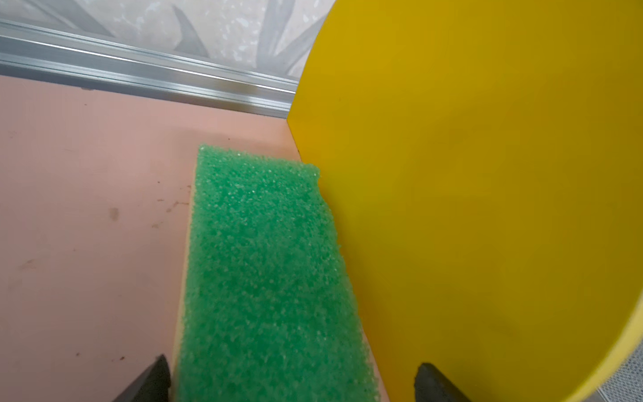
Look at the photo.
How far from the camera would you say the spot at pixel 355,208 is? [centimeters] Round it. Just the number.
15
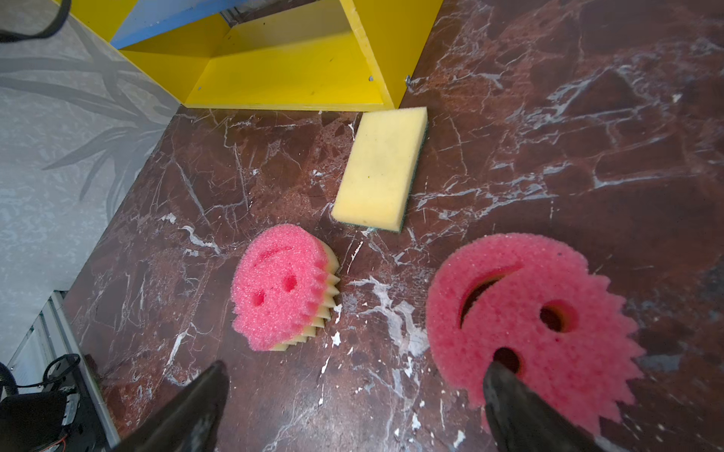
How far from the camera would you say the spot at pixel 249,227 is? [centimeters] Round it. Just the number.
33
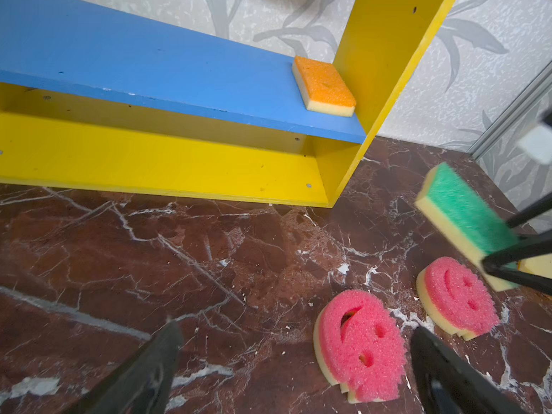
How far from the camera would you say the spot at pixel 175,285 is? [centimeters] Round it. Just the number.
29
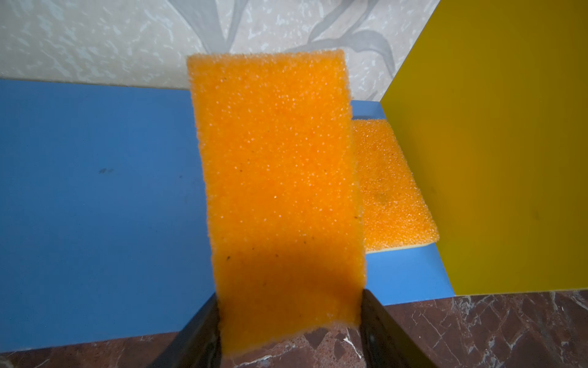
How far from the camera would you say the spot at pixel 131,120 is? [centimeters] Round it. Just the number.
19
